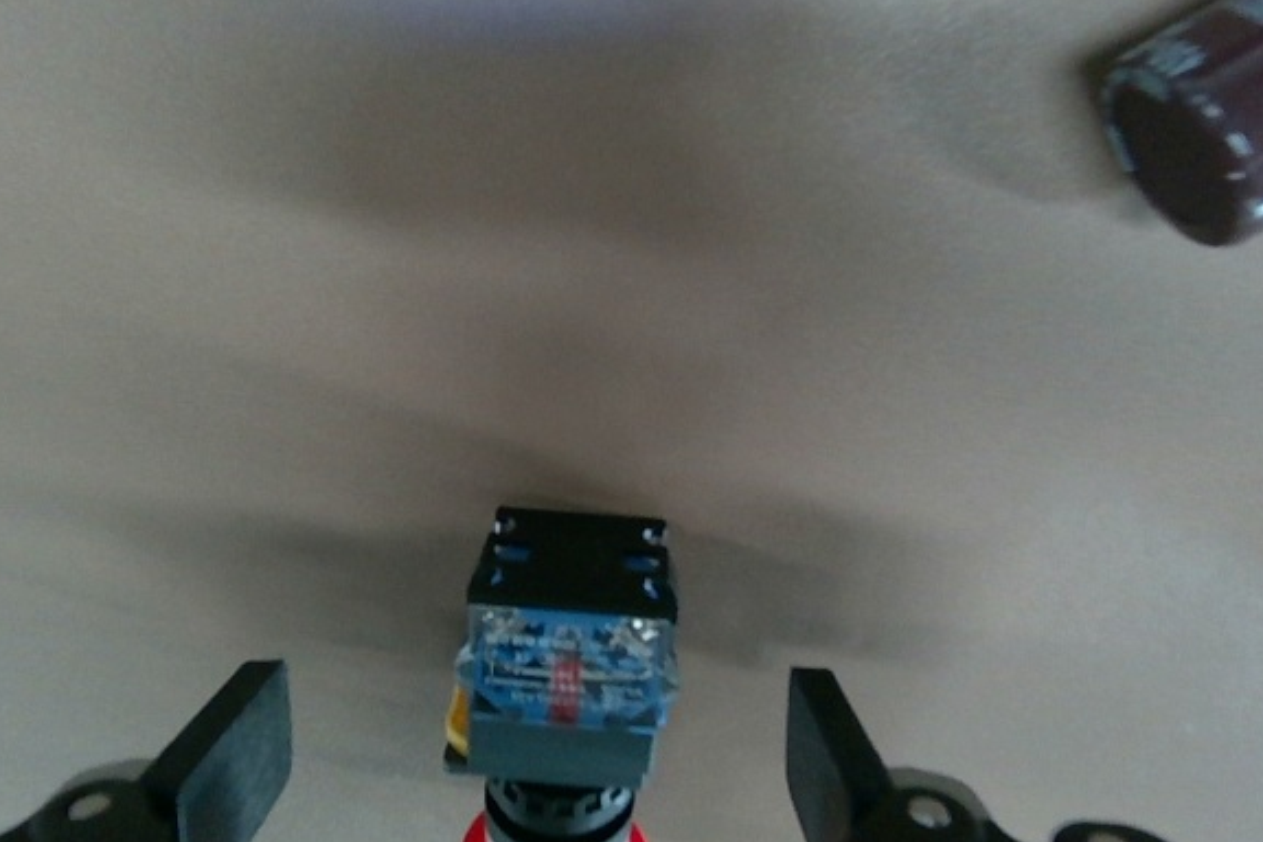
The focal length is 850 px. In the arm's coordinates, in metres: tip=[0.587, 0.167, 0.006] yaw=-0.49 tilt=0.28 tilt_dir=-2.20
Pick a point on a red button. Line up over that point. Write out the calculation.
Red button: at (558, 707)
Going straight down, the gripper lands at: (546, 685)
Offset right in the picture ≈ 0.003 m
Offset up in the picture ≈ 0.013 m (measured in the arm's xy plane; from this camera angle, the point appears below the landing spot)
Picture right, in the arm's axes = (cos(yaw), sin(yaw)) = (cos(-0.49), sin(-0.49)) = (0.882, -0.471)
Picture up, in the arm's axes = (-sin(yaw), cos(yaw)) = (0.471, 0.882)
Move = offset right * picture right + offset up * picture up = 0.003 * (0.882, -0.471) + 0.013 * (0.471, 0.882) = (0.009, 0.010) m
Goal = tip + move = (0.587, 0.167) + (0.009, 0.010) = (0.596, 0.177) m
Distance to move = sqrt(0.009^2 + 0.010^2) = 0.013 m
Lined up to begin with (within 0.02 m)? 0.013 < 0.02, so yes
